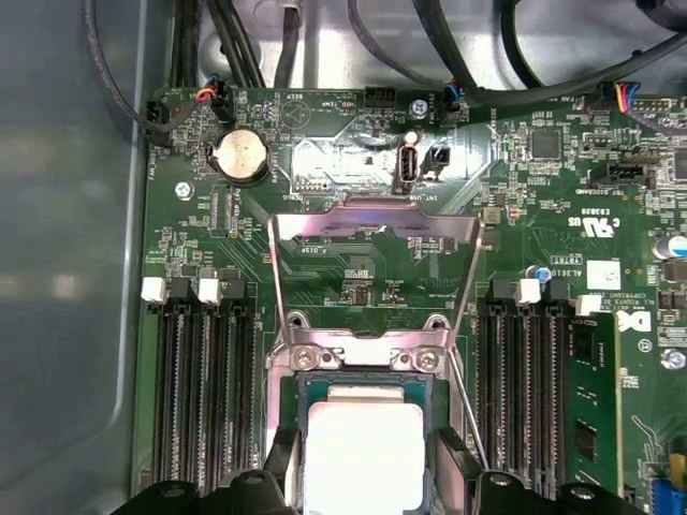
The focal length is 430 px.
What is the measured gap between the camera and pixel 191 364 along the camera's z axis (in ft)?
0.537

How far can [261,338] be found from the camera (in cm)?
16.7

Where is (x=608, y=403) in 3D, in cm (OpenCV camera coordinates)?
(8.5, 4.6, 13.6)

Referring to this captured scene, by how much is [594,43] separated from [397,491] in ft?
0.681

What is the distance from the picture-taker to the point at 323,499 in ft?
0.492

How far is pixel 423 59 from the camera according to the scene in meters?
0.190

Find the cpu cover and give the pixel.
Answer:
(376, 224)

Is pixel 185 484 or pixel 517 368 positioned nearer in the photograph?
pixel 185 484

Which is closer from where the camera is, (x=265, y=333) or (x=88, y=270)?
(x=88, y=270)

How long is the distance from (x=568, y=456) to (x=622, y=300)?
0.210 ft

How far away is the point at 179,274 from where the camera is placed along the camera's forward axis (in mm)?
169

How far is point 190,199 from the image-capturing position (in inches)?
6.76

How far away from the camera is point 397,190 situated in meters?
0.171

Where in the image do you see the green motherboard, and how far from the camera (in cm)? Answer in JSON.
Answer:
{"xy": [537, 193], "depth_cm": 17.1}

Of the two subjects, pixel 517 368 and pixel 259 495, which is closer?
pixel 259 495

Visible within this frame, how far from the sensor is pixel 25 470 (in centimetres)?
11.4

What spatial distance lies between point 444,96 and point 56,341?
0.155 m

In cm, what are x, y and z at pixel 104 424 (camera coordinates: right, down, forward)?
(-8.6, 5.8, 15.1)

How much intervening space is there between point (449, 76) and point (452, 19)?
0.027 m
